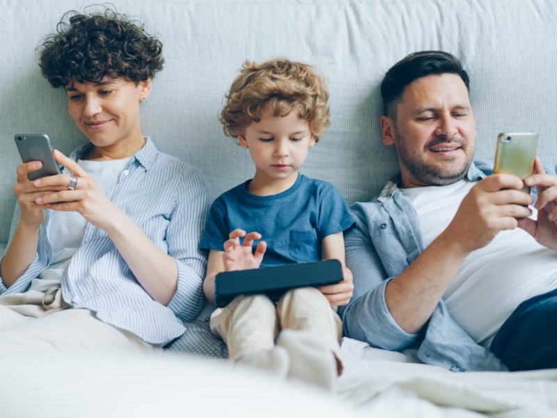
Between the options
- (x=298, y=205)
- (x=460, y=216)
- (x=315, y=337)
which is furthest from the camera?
(x=298, y=205)

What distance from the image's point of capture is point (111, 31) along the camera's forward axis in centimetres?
147

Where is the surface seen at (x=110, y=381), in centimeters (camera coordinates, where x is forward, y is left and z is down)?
(52, 16, 16)

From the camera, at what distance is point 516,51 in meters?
1.51

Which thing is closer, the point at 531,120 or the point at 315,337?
the point at 315,337

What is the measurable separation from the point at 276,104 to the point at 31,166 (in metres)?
0.55

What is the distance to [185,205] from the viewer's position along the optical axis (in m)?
1.42

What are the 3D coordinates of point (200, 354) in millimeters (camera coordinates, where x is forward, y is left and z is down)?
(1173, 166, 310)

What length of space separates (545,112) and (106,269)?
122 centimetres

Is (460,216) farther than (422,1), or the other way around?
(422,1)

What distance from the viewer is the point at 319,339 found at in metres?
0.78

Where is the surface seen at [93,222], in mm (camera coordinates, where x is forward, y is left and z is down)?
(1201, 404, 30)

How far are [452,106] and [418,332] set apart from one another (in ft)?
1.90

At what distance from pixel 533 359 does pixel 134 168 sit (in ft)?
3.40

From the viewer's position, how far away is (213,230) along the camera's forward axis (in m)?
1.37

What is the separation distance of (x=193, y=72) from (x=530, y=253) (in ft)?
3.25

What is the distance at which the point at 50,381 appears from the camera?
518 mm

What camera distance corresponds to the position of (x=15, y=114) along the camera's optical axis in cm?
157

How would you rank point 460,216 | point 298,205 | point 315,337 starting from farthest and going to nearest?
point 298,205 > point 460,216 > point 315,337

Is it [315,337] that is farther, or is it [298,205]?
[298,205]

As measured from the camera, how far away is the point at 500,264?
1.22 metres

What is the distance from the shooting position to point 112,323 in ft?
3.84

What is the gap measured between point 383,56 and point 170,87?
606mm
